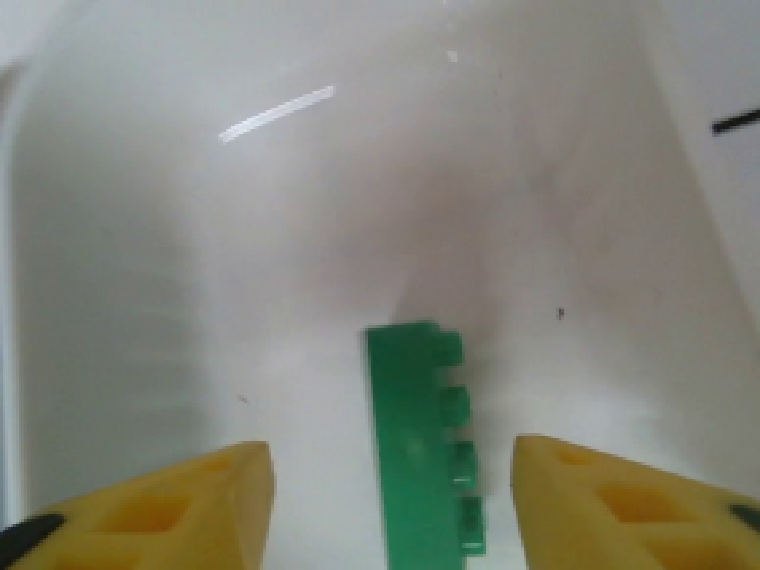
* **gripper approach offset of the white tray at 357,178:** 10 centimetres
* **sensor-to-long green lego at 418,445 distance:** 13 centimetres
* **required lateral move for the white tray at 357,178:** left
